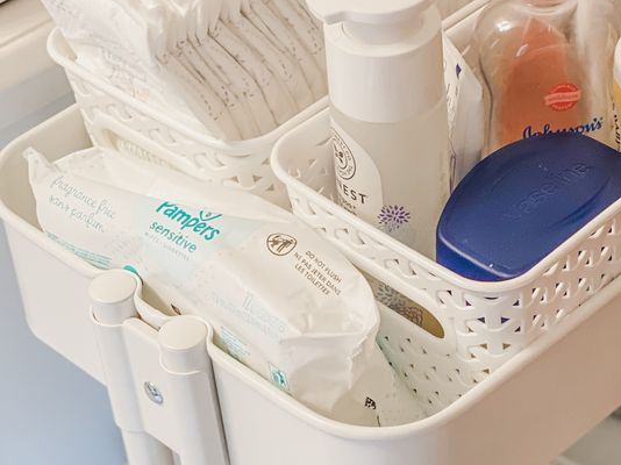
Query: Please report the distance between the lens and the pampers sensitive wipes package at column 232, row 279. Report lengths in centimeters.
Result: 111.8 centimetres.
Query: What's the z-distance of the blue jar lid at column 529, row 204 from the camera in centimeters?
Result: 112.8 centimetres.
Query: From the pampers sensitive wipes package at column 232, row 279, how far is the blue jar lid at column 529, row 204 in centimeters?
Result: 14.5 centimetres.
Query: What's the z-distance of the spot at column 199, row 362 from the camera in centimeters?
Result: 112.7 centimetres.
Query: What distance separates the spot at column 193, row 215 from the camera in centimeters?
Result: 115.1 centimetres.
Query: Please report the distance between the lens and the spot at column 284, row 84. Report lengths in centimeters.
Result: 119.9 centimetres.
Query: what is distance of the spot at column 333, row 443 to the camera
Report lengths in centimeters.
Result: 107.9 centimetres.
